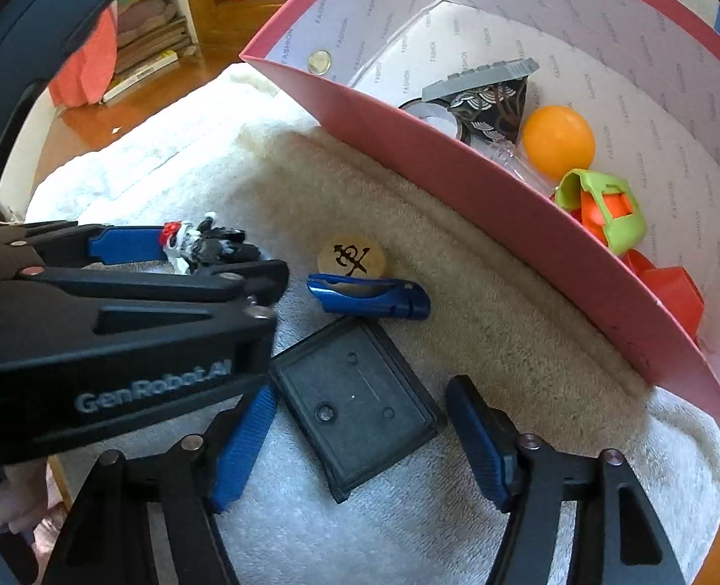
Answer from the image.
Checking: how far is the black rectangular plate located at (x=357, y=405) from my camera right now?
About 10.9 cm from the camera.
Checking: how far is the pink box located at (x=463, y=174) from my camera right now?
About 9.2 cm from the camera.
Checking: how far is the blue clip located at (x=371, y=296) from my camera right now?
About 11.7 cm from the camera.
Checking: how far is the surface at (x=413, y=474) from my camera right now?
About 9.8 cm from the camera.
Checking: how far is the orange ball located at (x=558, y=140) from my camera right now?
About 10.9 cm from the camera.
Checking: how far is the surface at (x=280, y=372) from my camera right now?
About 11.5 cm from the camera.
